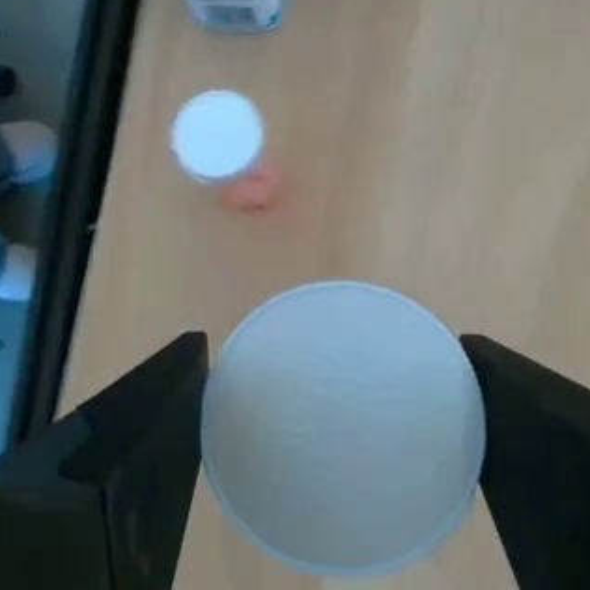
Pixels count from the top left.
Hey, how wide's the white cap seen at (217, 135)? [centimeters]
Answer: 2.7
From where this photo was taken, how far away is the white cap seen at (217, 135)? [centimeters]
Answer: 17.5
